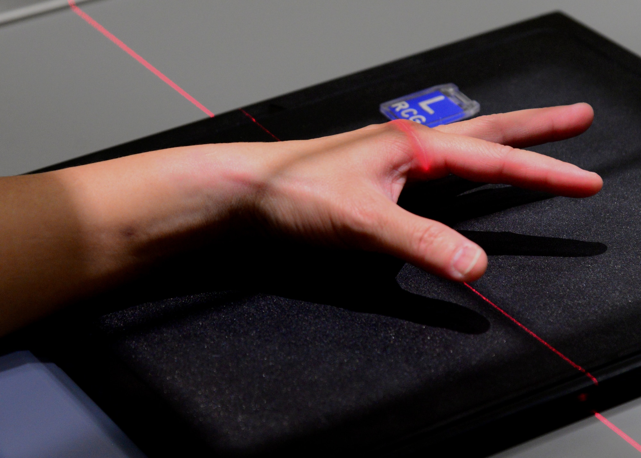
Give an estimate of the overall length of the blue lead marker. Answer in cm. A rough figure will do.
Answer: 5 centimeters
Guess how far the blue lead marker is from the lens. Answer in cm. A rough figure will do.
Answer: 55 centimeters
